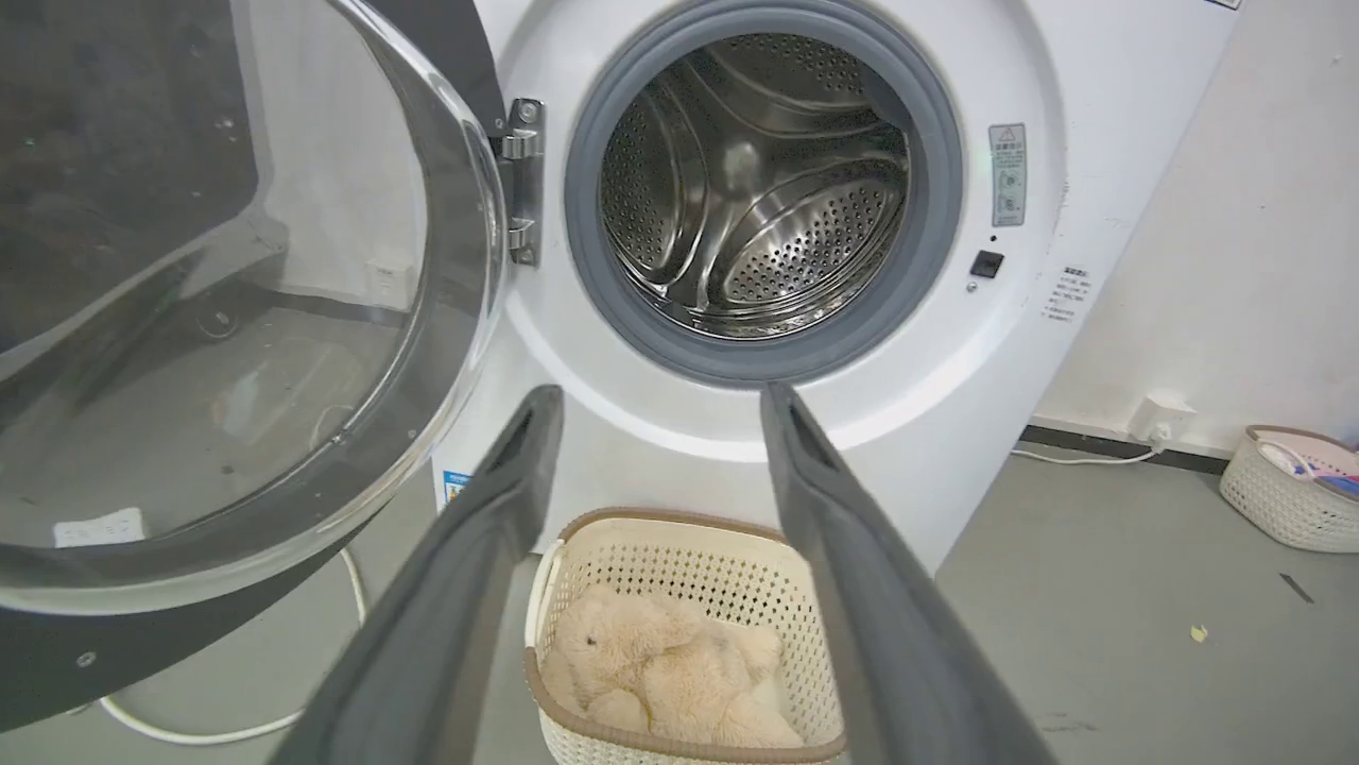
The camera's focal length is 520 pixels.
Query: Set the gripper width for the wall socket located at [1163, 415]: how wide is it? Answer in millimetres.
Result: Best guess: 107 millimetres.
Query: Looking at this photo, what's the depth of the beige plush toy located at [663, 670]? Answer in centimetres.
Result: 47.2 centimetres from the camera.
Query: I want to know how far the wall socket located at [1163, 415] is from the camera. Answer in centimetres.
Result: Around 102.4 centimetres.
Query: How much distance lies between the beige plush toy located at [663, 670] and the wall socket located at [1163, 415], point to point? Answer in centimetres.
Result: Just about 116.9 centimetres.
